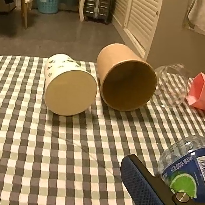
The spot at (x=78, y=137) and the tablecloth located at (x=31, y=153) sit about 65 mm from each other.
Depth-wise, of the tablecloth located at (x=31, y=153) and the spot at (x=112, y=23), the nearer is the tablecloth located at (x=31, y=153).
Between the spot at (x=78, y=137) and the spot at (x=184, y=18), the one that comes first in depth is the spot at (x=78, y=137).
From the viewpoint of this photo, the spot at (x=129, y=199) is 202 mm away.
